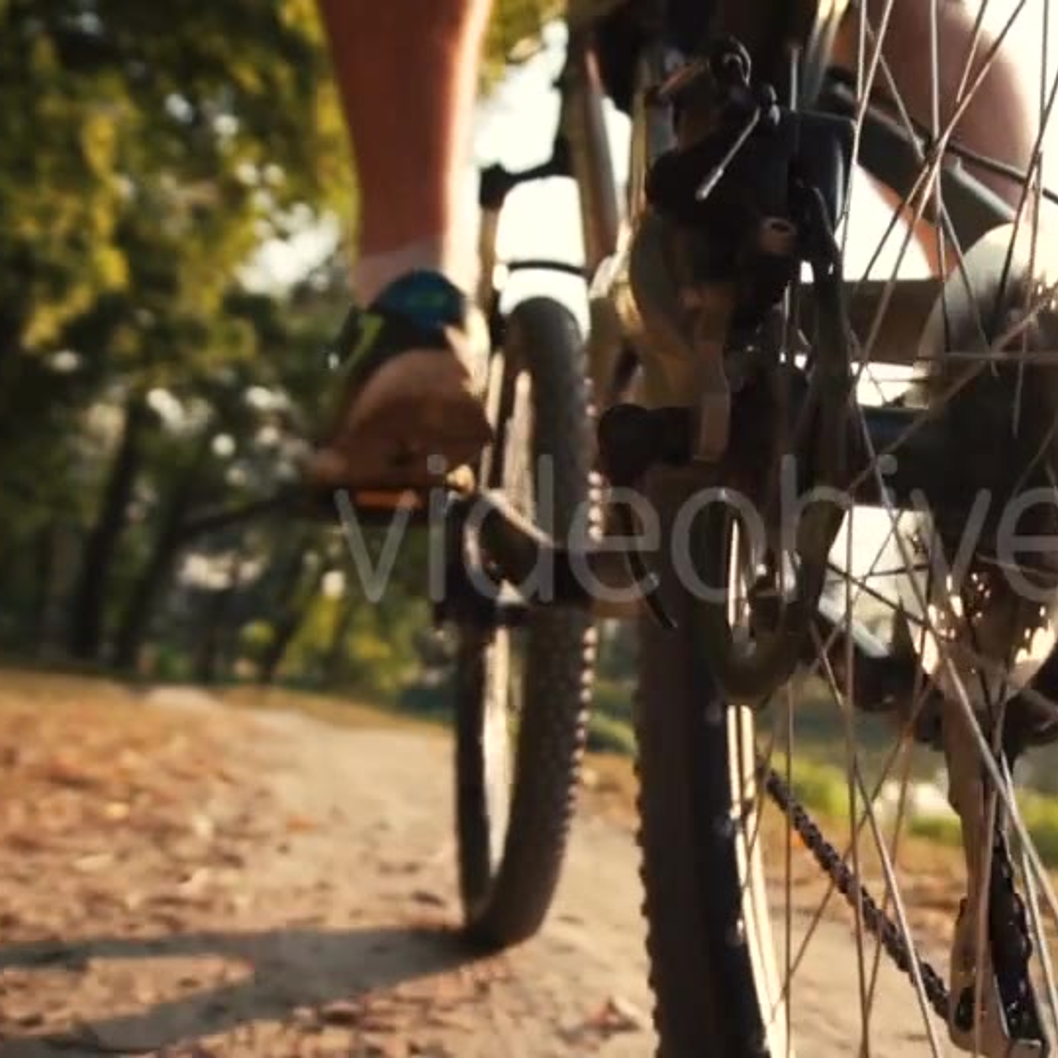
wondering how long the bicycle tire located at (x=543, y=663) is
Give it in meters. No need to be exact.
About 0.66 m.
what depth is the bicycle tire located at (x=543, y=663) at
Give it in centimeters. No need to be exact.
About 269 cm.
